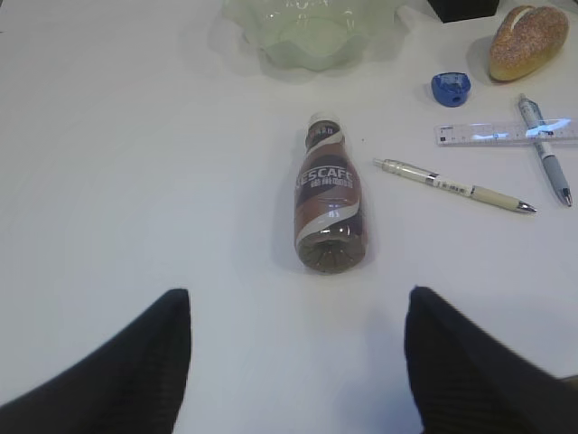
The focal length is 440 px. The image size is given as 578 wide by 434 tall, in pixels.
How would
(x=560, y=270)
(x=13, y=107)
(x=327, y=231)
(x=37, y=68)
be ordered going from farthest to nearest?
(x=37, y=68), (x=13, y=107), (x=560, y=270), (x=327, y=231)

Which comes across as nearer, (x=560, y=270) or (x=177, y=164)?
(x=560, y=270)

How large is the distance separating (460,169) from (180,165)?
0.278 metres

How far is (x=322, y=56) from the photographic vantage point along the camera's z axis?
517 millimetres

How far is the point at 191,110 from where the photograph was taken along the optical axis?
50.5 centimetres

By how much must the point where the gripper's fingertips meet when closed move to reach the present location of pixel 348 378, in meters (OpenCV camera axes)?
(0.040, 0.095, 0.200)

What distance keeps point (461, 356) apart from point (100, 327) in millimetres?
334

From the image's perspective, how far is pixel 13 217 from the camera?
0.429 m

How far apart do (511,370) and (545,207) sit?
371 mm

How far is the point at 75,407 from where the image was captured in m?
0.067

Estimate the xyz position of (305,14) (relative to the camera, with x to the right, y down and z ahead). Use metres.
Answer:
(0.022, -0.252, 0.601)

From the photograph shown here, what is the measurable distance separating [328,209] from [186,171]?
0.180 m

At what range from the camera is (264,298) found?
1.187 feet

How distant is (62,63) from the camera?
573mm

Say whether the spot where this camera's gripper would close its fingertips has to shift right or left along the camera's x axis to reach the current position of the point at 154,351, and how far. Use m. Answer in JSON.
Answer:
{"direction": "left", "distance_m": 0.030}

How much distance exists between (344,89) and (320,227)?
24.0 cm

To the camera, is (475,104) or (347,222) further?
(475,104)

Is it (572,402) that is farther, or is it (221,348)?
(221,348)

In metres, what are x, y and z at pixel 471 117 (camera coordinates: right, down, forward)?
(0.193, -0.089, 0.473)

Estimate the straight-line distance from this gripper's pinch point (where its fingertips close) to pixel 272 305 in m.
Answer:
0.244

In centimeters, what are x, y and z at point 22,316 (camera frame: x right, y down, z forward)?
(-21.9, 9.3, 36.7)

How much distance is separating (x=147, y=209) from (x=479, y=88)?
0.379 m

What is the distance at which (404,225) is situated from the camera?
396 mm

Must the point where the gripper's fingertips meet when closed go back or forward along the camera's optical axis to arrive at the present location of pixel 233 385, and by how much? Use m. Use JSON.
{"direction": "forward", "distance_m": 0.202}

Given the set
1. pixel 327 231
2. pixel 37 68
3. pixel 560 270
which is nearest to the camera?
pixel 327 231

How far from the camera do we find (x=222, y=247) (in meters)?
0.394

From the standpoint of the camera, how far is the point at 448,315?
0.101 metres
